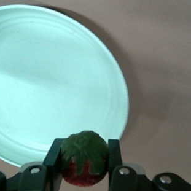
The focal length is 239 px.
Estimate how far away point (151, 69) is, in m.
0.247
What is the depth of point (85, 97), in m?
0.264
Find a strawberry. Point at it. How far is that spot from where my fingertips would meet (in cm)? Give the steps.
Where the fingertips would meet: at (85, 161), depth ≈ 16.4 cm
Strawberry: at (84, 157), depth ≈ 12.9 cm
Ahead = object depth - fingertip depth = 12.9 - 16.4 = -3.5 cm
Right of the fingertips ≈ 0.1 cm
Down from the fingertips ≈ -1.5 cm
Straight-line distance = √(ahead² + right² + down²) = √((-3.5)² + 0.1² + (-1.5)²) = 3.8 cm
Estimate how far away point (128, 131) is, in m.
0.281
